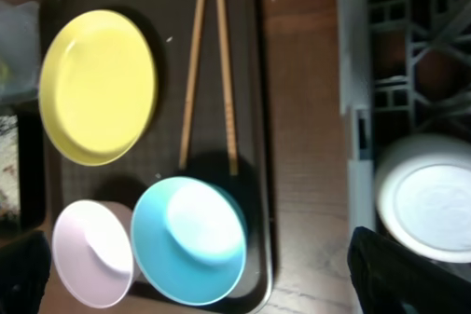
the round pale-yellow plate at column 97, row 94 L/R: Left
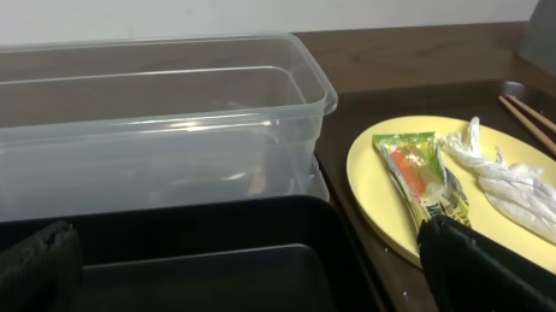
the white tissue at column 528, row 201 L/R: Right
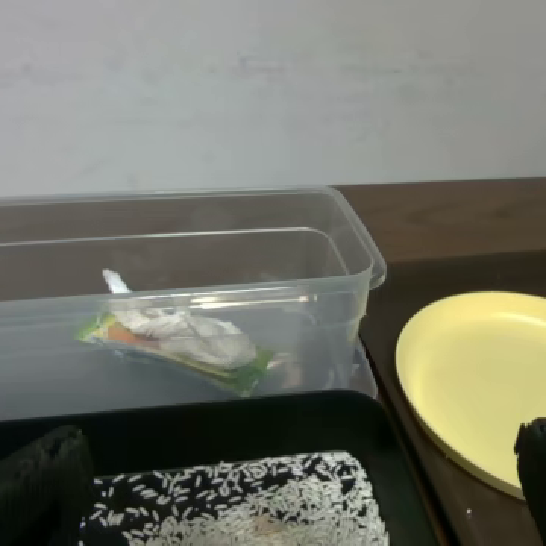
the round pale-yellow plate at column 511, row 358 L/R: Right
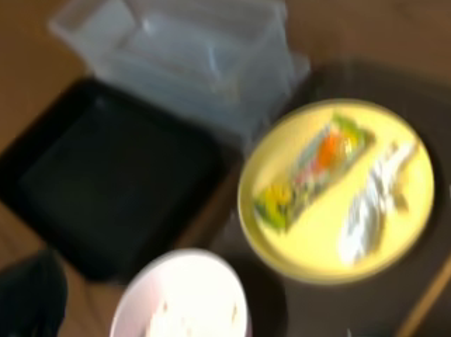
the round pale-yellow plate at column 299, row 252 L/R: Right
